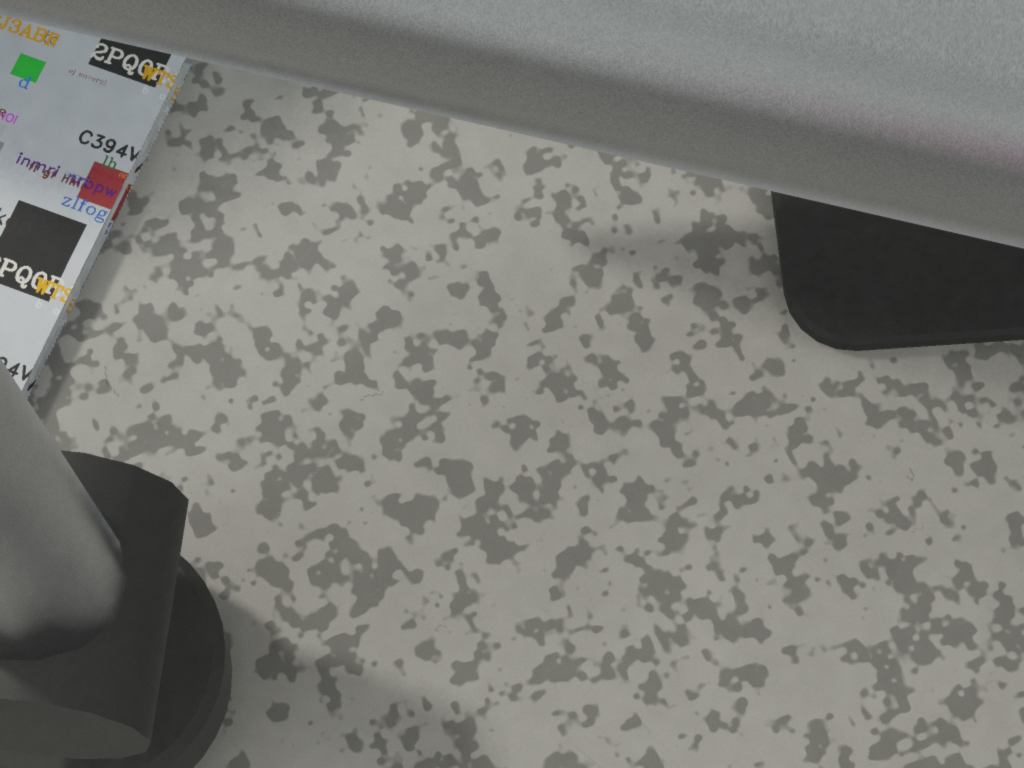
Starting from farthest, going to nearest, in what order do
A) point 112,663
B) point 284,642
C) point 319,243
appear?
point 319,243 → point 284,642 → point 112,663

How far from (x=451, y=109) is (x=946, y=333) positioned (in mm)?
587

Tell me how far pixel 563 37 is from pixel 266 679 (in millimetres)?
567

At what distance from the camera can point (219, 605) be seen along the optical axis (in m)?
0.939

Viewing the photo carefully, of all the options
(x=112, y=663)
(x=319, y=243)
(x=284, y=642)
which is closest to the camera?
(x=112, y=663)

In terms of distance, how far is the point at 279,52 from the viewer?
1.312 ft

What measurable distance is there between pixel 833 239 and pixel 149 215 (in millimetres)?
267

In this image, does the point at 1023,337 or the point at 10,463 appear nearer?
the point at 10,463

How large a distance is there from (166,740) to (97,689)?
0.089 m

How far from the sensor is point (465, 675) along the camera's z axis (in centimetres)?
93.0

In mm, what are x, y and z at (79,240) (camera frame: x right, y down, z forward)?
(-167, -55, 981)

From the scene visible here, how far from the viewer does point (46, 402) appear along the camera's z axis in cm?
96.8

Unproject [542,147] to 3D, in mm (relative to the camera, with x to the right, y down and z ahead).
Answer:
(12, -94, 1010)

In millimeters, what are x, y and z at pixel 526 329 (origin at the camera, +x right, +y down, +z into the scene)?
(6, -21, 981)

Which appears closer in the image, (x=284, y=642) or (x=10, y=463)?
(x=10, y=463)

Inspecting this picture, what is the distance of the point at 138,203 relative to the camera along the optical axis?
3.279 feet

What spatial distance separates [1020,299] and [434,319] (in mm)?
225

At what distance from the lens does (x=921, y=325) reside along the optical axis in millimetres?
973

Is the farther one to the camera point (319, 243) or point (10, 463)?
point (319, 243)

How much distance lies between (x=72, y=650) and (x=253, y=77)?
0.998 feet

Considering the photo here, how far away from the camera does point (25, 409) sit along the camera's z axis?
69.7 cm

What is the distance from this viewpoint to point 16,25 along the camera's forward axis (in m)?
1.015

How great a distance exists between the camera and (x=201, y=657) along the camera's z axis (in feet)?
2.939
